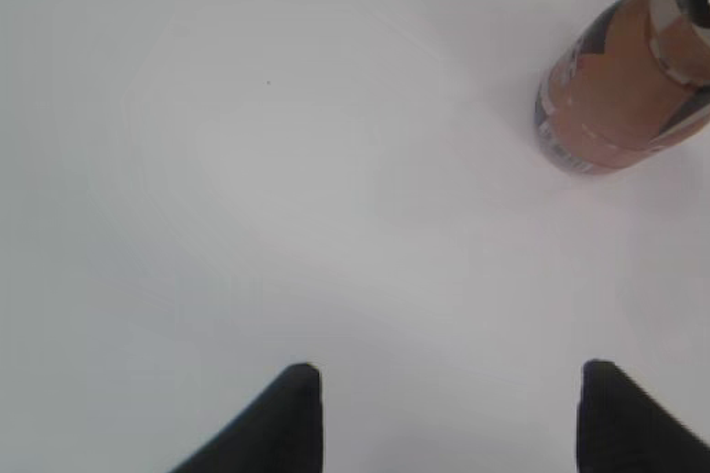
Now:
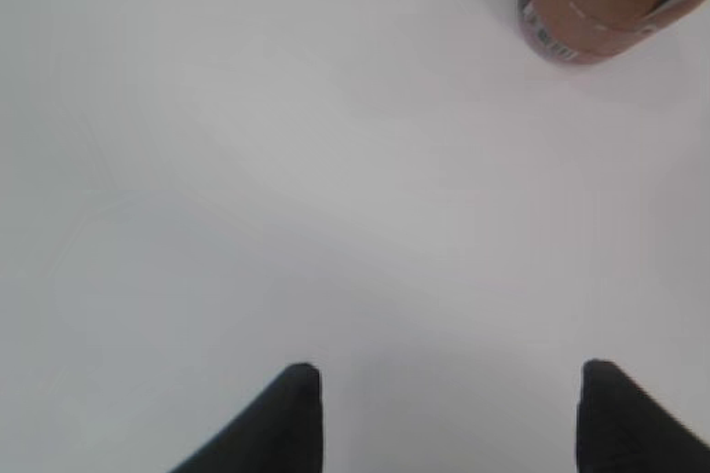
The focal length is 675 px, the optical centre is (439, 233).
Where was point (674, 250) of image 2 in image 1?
[691, 353]
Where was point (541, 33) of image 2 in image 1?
[556, 148]
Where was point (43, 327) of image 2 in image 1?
[79, 426]
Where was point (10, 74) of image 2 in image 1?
[66, 187]
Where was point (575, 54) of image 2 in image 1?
[589, 166]
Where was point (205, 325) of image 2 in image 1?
hidden
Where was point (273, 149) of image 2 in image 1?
[304, 254]
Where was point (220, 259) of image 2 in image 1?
[251, 359]
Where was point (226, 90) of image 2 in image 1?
[263, 199]
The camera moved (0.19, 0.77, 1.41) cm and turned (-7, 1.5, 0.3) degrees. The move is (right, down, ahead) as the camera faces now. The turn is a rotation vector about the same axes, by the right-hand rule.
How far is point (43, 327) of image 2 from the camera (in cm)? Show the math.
Match in image 1: (79, 426)
Lens distortion: small
Without the rotation = (79, 426) rotated by (7, -1.5, -0.3) degrees = (67, 343)
Parallax in x = 67 - 43 = 24 px
Pixels from centre = 67 - 439 = -372 px
Depth = (focal length * move right - pixels from centre * move ahead) / parallax = (675 * 0.19 - (-372) * 1.41) / 24 = (128.25 - (-524.52)) / 24 = 652.77 / 24 = 27.2 cm
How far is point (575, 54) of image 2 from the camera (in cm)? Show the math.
Match in image 1: (589, 166)
Lens distortion: small
Without the rotation = (589, 166) rotated by (7, -1.5, -0.3) degrees = (573, 81)
Parallax in y = 81 - 54 = 27 px
Pixels from centre = 81 - 233 = -152 px
Depth = (focal length * move down - pixels from centre * move ahead) / parallax = (675 * 0.77 - (-152) * 1.41) / 27 = (519.75 - (-214.32)) / 27 = 734.07 / 27 = 27.2 cm
